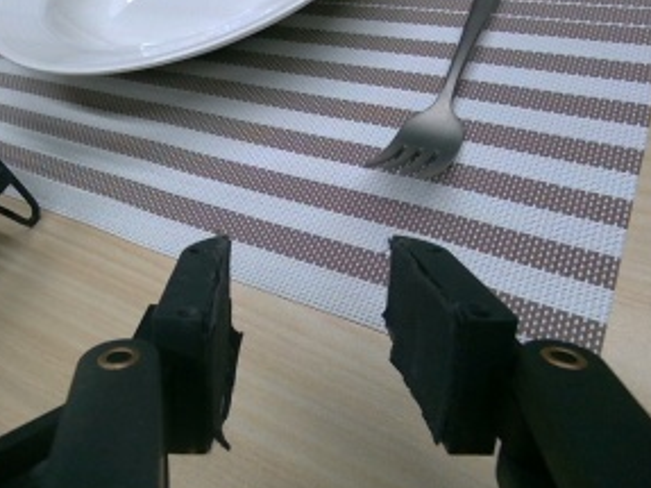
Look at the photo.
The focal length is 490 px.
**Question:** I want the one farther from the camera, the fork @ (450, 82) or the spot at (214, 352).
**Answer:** Farther: the fork @ (450, 82)

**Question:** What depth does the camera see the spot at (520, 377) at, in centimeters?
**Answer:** About 6.9 centimeters.

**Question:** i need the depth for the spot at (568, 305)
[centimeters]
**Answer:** It's about 14.8 centimeters away.

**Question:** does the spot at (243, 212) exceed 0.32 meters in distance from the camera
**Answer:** nope

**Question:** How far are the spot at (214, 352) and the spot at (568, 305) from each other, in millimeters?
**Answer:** It's about 113 millimeters.

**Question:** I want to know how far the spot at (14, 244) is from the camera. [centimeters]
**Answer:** I'd say 18.7 centimeters.

